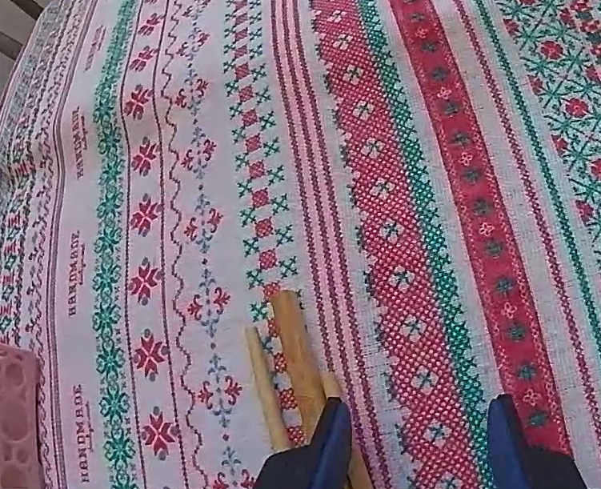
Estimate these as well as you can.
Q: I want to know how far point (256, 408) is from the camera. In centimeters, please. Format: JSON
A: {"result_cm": 14.8}
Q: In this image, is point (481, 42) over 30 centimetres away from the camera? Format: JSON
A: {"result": false}
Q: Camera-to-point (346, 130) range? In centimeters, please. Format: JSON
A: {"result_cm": 16.1}
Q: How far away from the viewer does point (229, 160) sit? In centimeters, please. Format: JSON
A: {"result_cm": 18.3}
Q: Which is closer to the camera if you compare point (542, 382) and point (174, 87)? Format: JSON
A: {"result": "point (542, 382)"}
